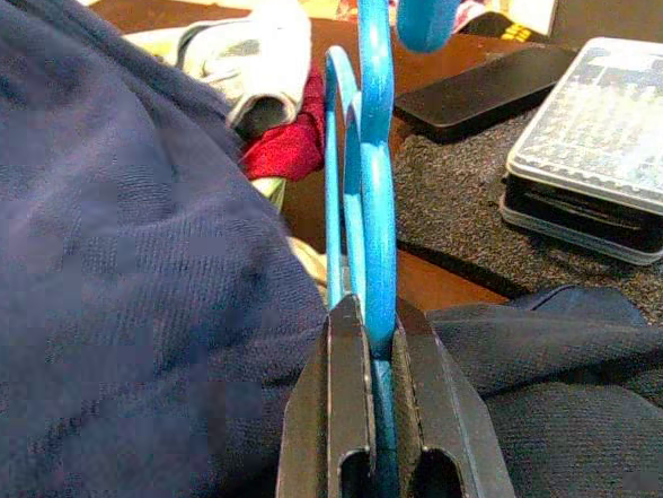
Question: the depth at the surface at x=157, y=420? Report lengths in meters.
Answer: 0.095 m

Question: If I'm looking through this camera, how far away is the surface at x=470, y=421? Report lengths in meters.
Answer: 0.071 m

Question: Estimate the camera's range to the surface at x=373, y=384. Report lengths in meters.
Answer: 0.084 m

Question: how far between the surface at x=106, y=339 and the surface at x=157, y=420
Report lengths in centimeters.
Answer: 2.1 cm

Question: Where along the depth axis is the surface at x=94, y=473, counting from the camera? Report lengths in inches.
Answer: 3.4 in

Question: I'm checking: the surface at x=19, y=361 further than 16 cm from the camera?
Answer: No

